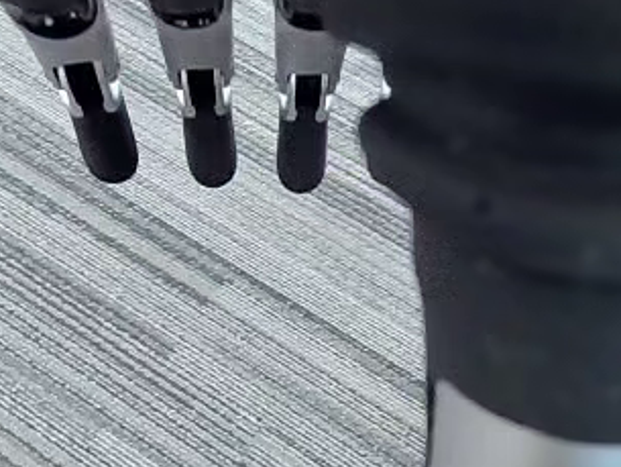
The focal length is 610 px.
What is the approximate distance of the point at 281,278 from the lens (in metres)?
0.518

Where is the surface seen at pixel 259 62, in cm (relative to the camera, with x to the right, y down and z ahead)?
(-5.1, -16.9, 63.5)

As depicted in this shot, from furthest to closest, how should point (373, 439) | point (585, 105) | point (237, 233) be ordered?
point (237, 233) > point (373, 439) > point (585, 105)

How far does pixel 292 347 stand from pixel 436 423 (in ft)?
1.410

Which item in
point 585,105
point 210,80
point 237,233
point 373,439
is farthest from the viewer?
point 237,233

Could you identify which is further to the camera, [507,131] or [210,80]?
[210,80]

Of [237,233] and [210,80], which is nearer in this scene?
[210,80]

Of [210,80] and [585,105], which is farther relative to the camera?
[210,80]

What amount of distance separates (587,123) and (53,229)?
0.521 metres

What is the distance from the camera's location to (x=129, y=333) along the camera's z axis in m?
0.473

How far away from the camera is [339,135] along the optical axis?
1.982 feet

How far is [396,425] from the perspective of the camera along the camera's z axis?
1.533 ft

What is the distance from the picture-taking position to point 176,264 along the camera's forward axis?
0.511 meters

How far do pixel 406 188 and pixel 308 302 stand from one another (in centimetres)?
45.9

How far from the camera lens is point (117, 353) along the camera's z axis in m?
0.464

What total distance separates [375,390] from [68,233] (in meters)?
0.285

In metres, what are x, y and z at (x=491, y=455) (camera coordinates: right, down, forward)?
(0.018, 0.022, 0.059)

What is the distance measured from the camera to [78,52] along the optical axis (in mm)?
129

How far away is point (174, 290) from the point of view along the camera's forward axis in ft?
1.635

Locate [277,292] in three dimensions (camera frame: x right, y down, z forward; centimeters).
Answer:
(-2.7, 5.0, 51.0)

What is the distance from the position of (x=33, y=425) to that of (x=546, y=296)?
1.505 feet

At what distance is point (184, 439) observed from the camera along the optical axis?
440mm

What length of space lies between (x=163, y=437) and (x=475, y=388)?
1.383 ft
